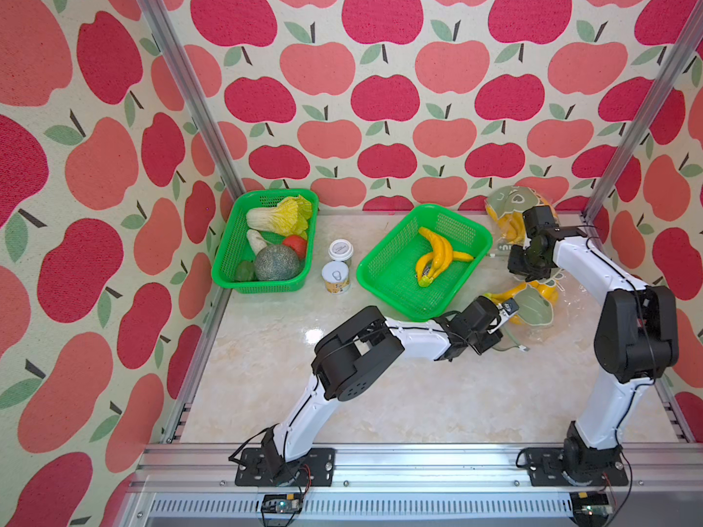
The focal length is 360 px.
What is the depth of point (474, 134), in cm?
105.9
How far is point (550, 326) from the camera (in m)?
0.848
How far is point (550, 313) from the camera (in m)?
0.876
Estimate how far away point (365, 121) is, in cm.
102.1
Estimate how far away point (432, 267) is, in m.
1.025
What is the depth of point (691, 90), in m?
0.839
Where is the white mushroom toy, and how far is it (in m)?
(256, 242), 1.100 m
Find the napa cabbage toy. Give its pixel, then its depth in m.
(291, 216), 1.086 m
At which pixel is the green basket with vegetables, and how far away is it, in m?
(267, 241), 1.116 m
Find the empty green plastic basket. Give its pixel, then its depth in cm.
(389, 269), 107.7 cm
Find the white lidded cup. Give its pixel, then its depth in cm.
(341, 250), 104.8 cm
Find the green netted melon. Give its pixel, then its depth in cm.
(276, 262), 96.0 cm
